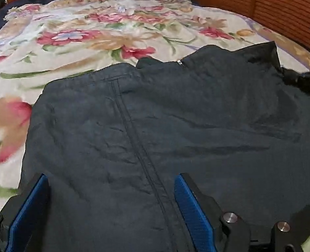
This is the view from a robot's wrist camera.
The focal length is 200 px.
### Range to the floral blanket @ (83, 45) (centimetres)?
45.7 centimetres.

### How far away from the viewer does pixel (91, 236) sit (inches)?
4.2 inches.

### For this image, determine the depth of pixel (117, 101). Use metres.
0.217 metres.

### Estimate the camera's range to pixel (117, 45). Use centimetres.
47.6 centimetres.

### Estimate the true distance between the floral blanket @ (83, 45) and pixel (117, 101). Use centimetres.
32.3 centimetres.

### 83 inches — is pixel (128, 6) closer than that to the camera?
Yes.

